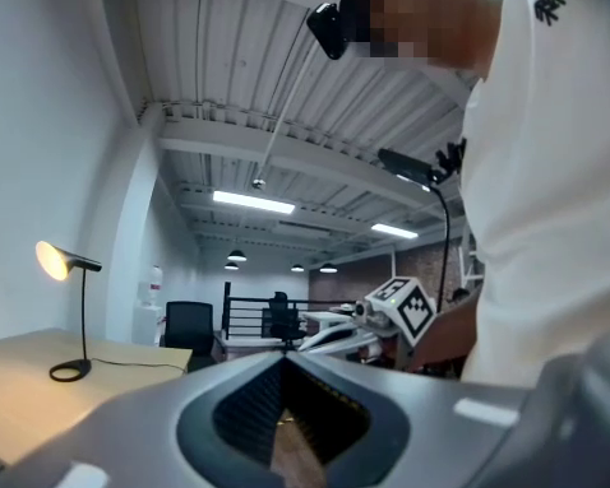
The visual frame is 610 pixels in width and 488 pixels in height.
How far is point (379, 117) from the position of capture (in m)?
1.813

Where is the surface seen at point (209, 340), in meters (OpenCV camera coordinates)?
(-0.837, 0.881, 1.467)

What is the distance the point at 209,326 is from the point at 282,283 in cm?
311.1

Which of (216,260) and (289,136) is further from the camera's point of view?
(216,260)

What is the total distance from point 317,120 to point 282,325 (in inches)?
112.48

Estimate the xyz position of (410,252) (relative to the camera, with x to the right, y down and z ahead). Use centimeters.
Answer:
(248.2, 18.1, 440.5)

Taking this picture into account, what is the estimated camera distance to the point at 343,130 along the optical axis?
2.011 m

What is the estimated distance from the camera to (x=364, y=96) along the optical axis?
1578 mm

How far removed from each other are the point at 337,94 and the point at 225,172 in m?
1.906

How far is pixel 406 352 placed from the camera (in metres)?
0.206

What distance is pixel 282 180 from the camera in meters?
2.982

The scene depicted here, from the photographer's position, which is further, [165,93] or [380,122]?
[380,122]

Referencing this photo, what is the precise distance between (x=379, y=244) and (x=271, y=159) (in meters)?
3.529

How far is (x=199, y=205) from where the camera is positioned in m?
3.108

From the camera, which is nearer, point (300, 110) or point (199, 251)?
point (300, 110)

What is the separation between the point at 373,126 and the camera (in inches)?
76.34

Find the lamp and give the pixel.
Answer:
(83, 263)

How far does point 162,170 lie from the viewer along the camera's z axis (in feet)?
6.702
